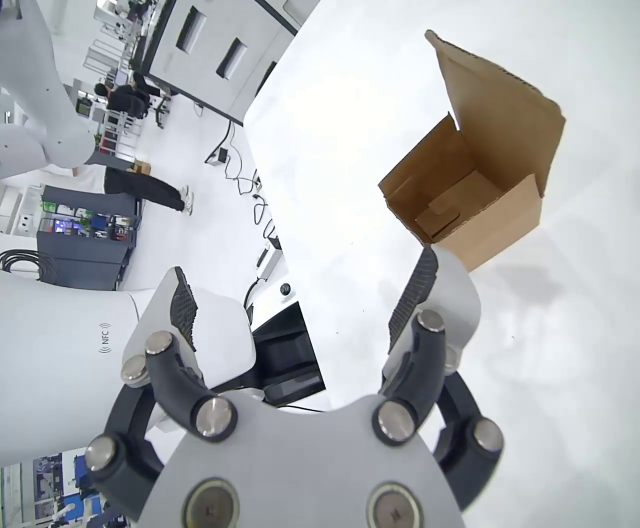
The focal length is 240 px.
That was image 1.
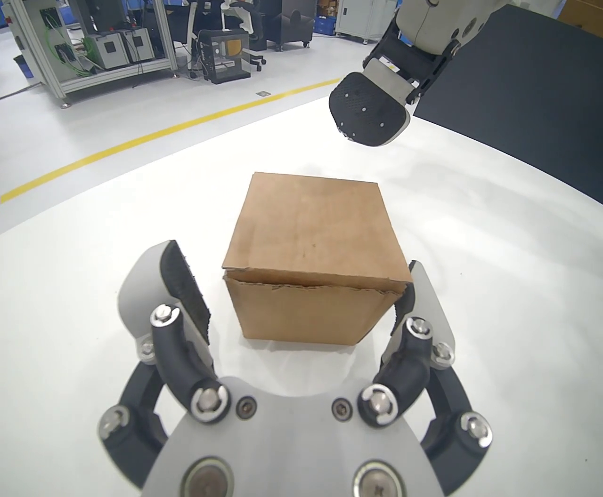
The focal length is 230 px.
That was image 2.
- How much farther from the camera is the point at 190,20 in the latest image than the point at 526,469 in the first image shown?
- 193.2 cm
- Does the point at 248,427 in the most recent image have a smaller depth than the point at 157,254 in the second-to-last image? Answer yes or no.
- Yes
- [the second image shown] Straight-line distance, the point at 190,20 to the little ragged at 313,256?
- 327.5 cm
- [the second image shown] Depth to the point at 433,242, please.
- 22.8 cm
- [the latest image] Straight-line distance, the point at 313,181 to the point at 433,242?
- 16.2 cm
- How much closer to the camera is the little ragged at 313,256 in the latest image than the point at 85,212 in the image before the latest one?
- 353.3 cm
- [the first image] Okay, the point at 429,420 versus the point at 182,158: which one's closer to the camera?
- The point at 429,420
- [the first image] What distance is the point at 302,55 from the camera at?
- 45.8 cm
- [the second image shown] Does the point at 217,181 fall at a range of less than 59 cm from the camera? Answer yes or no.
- Yes
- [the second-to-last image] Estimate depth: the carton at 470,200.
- 23.1 cm
